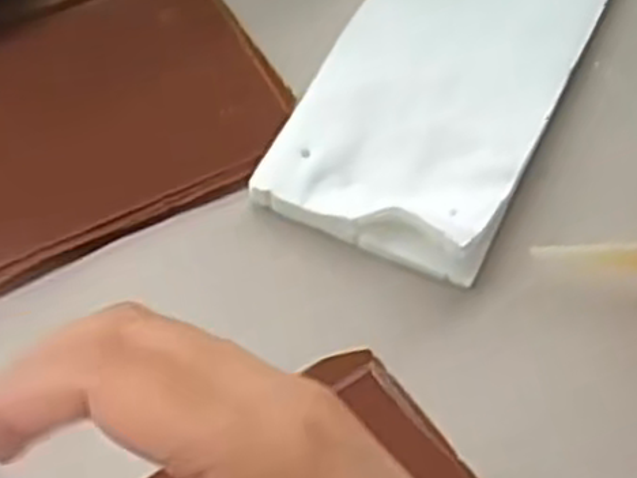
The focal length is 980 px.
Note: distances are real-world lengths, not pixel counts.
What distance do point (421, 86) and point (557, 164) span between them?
0.07 meters

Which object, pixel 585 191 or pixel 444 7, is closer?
pixel 585 191

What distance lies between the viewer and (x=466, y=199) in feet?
1.41

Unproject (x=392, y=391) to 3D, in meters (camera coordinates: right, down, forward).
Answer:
(0.031, 0.062, 0.405)

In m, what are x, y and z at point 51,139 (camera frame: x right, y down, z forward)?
(-0.121, -0.046, 0.457)

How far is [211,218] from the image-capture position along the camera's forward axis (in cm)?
45.0

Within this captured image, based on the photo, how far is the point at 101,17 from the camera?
1.642ft

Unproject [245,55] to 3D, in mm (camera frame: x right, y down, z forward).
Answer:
(-36, -91, 486)

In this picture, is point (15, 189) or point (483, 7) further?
point (483, 7)

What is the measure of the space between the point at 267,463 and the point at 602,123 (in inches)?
12.37

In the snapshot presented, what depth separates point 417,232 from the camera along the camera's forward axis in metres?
0.41

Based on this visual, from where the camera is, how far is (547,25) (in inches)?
18.88

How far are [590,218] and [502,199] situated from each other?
43mm

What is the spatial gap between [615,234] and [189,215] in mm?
192

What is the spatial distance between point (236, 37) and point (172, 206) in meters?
0.10

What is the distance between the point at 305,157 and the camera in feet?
1.46

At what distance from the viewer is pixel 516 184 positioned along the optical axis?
1.438ft

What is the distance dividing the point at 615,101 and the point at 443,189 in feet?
0.35

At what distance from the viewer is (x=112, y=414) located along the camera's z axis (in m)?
0.21

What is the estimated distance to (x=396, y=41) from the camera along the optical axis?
1.568ft
